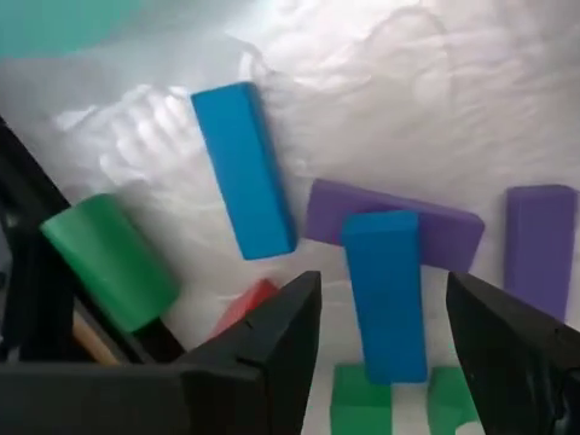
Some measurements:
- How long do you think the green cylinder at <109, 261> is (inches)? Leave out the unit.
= 2.4
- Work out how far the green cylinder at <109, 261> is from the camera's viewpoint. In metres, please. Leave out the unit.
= 0.175
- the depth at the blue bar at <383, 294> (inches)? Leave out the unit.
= 6.5
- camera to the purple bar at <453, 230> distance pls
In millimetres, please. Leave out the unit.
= 169
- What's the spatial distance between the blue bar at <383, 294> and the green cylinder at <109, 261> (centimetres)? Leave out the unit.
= 12.3
